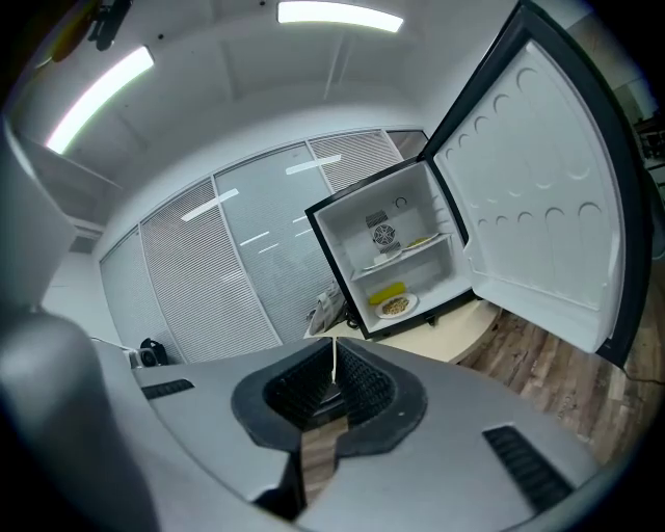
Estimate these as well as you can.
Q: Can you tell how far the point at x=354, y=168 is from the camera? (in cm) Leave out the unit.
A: 167.4
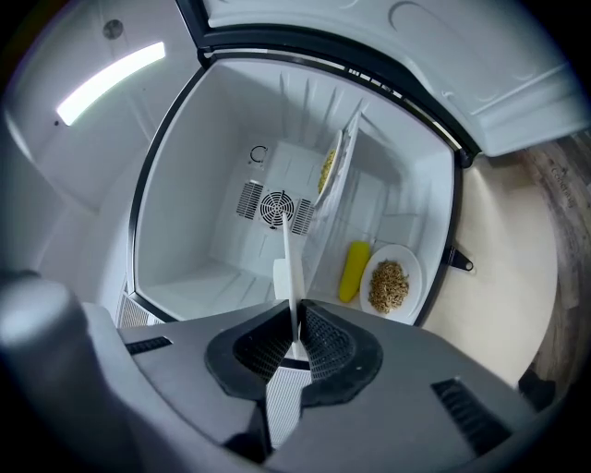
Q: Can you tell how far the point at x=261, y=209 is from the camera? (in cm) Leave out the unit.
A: 32.4
